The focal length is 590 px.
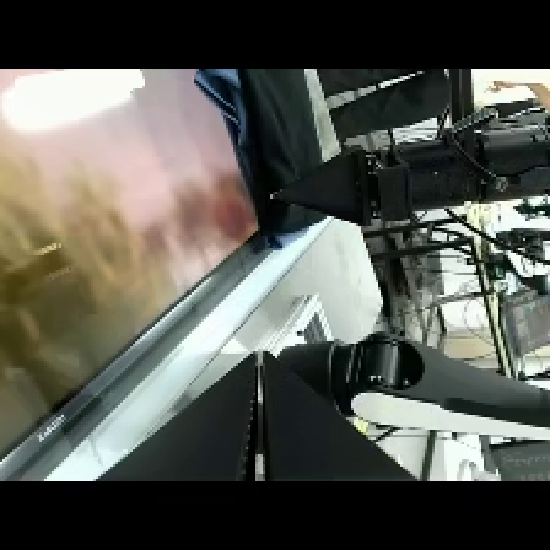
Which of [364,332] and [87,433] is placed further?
[364,332]

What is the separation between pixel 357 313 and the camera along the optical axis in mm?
1042

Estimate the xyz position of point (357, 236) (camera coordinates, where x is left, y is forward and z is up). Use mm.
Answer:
(-188, 1104, 89)

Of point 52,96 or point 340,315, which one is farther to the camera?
point 340,315

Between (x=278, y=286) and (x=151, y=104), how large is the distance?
29.8cm

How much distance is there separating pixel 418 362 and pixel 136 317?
0.967 ft

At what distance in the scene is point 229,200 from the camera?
699 millimetres

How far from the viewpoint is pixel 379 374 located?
1.990 feet

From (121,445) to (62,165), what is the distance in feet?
0.752

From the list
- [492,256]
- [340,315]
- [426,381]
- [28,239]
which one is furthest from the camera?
[492,256]

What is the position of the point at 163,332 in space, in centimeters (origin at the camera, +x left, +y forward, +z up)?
(8.6, 54.8, -4.5)

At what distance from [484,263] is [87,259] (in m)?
2.581

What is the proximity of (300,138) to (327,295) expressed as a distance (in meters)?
0.255

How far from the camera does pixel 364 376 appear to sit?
61.9 centimetres

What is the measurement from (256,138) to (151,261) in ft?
0.901

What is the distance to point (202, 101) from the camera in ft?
2.208

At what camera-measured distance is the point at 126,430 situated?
48.3 cm

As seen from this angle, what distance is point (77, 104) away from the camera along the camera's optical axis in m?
0.492

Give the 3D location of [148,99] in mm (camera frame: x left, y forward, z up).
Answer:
(106, 581, 183)

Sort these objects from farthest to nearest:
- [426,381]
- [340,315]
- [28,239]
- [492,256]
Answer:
[492,256] → [340,315] → [426,381] → [28,239]

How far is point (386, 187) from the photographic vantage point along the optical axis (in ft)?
1.554

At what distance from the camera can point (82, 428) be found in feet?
1.453
